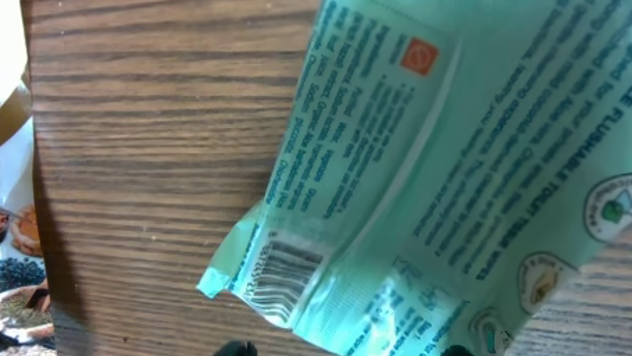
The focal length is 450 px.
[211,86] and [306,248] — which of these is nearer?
[306,248]

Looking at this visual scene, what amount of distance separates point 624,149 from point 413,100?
0.035 metres

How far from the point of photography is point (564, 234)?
2.96 inches

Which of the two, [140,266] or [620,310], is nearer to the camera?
[620,310]

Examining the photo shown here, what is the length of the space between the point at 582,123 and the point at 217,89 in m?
0.087

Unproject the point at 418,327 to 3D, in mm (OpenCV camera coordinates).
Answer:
(22, 32, 93)

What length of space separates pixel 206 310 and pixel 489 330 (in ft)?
0.302

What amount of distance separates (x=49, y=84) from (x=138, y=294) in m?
0.071

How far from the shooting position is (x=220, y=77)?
121mm

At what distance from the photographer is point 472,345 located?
9.0cm

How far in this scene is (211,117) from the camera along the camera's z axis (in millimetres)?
125

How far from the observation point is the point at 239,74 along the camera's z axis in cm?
11.9

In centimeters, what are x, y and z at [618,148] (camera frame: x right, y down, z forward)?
(4.8, -0.5, 6.8)

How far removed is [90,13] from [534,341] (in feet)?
0.483

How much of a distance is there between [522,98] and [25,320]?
159mm

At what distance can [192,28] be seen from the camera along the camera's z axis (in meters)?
0.120

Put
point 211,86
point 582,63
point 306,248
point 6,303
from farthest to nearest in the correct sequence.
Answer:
point 6,303
point 211,86
point 306,248
point 582,63

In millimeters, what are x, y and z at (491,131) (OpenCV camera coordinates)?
(31, -8, 77)

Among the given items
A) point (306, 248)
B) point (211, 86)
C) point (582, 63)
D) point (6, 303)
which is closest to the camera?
point (582, 63)

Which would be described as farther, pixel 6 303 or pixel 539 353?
pixel 6 303

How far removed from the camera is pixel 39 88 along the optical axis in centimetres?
14.2

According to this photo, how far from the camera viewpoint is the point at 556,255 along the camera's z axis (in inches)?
3.03

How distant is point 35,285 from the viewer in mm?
149
